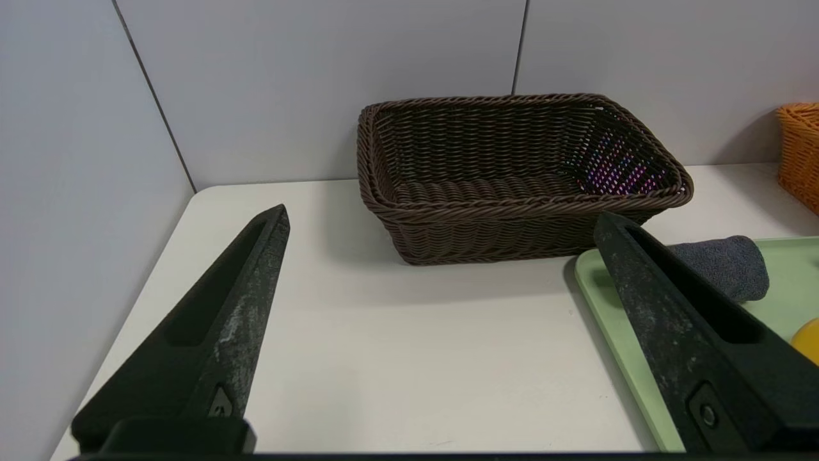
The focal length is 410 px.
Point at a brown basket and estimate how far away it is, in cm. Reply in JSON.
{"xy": [512, 179], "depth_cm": 51.6}
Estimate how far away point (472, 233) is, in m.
0.378
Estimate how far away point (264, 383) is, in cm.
32.8
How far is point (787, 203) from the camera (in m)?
0.500
